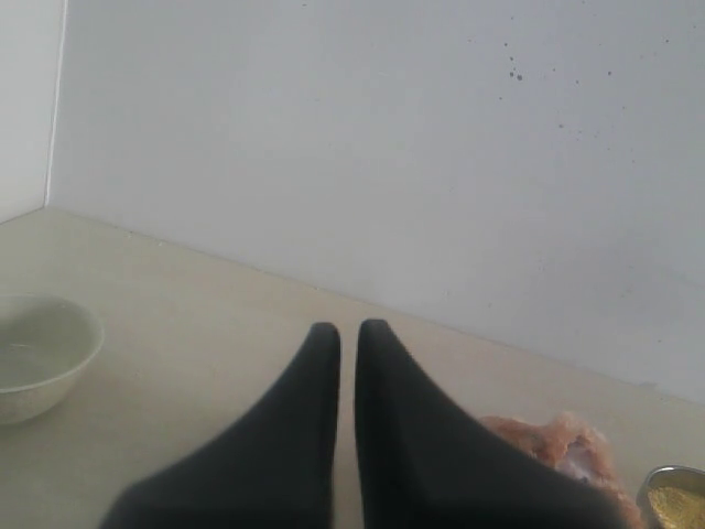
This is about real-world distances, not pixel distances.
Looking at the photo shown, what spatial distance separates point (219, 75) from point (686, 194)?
0.562 meters

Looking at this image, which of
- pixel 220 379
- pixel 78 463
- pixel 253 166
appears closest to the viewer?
pixel 78 463

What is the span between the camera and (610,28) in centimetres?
58.8

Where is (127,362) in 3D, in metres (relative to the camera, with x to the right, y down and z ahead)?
(-0.194, 0.106, 0.474)

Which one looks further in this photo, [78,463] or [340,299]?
[340,299]

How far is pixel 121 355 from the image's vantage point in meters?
0.481

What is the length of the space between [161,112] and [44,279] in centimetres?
23.7

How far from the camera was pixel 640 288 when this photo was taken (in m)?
0.674

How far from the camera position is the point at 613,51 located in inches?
23.41

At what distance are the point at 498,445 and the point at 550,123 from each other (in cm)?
61.1

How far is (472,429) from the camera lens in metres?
0.077

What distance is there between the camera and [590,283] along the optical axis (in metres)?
0.679

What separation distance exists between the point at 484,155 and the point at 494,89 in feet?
0.247

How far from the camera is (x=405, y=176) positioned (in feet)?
2.166

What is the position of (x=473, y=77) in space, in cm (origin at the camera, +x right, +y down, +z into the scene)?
(13.9, -18.4, 61.7)

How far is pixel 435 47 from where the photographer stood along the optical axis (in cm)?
61.1

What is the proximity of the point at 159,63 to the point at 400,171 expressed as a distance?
1.031ft

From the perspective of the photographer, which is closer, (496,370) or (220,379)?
(220,379)

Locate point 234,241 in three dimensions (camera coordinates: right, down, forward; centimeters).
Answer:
(-15.3, 0.3, 71.3)

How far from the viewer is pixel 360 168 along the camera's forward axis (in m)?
0.662

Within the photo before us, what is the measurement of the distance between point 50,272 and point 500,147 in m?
0.517

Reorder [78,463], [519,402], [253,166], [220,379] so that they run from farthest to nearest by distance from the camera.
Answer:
[253,166], [519,402], [220,379], [78,463]
